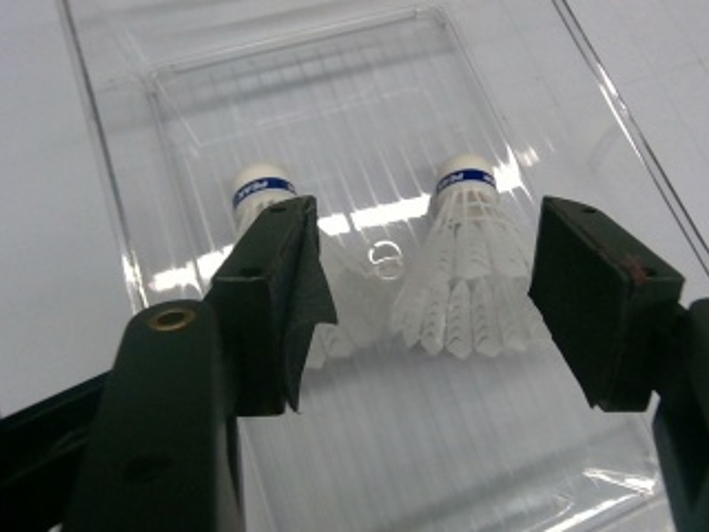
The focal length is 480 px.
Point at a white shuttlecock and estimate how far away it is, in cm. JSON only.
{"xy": [464, 313], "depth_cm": 20.0}
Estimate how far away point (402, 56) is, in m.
0.243
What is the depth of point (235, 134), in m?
0.221
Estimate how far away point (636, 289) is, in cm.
7.9
